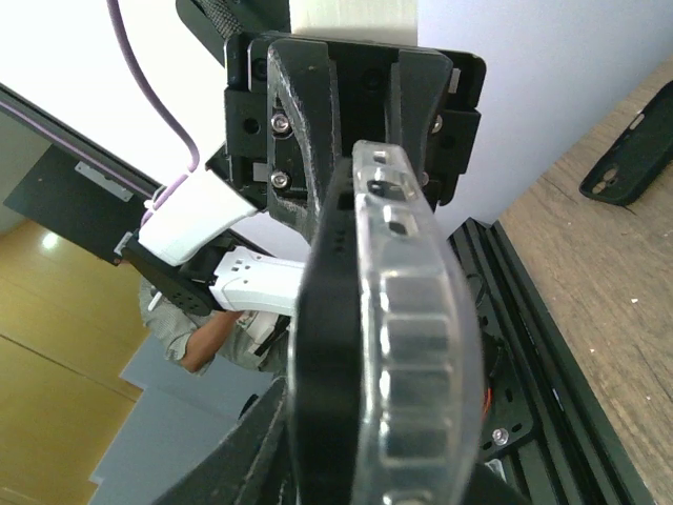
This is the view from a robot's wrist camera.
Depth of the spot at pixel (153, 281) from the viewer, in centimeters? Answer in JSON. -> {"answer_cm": 46.1}
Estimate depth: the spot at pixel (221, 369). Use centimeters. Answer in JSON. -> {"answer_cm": 296.7}
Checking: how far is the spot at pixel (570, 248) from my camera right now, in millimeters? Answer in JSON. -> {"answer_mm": 448}
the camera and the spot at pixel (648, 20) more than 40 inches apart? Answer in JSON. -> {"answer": false}
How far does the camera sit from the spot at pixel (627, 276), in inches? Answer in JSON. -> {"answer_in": 14.5}
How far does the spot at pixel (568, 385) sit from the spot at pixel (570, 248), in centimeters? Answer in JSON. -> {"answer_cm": 16.1}
